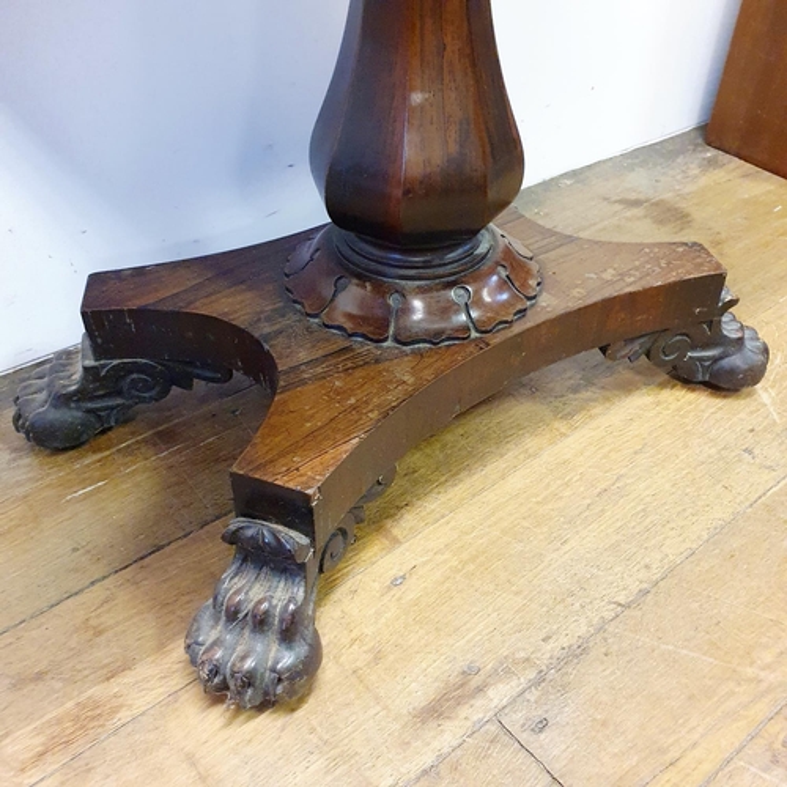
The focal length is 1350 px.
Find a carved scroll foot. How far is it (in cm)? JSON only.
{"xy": [268, 611], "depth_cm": 82.0}
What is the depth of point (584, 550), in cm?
93.0
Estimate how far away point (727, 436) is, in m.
1.03
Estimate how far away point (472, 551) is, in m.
0.93
